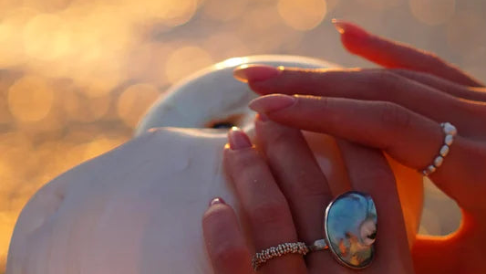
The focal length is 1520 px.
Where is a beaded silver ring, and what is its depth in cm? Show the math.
Position in the image: (278, 252)
Endpoints: (251, 261), (307, 245)
Size in pixels = √((307 − 251)² + (261 − 245)²) = 58 px
True size ≈ 2.0 cm
Depth = focal length × true size / size in pixels = 1520 × 2.0 / 58 = 52.4 cm
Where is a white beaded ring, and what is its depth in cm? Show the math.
Position in the image: (443, 149)
Endpoints: (427, 176), (452, 125)
Size in pixels = √((452 − 427)² + (176 − 125)²) = 57 px
True size ≈ 2.2 cm
Depth = focal length × true size / size in pixels = 1520 × 2.2 / 57 = 58.7 cm
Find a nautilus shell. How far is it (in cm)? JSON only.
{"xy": [143, 238], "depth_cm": 54.7}
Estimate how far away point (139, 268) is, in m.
0.55
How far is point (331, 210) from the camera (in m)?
0.53
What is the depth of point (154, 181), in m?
0.56
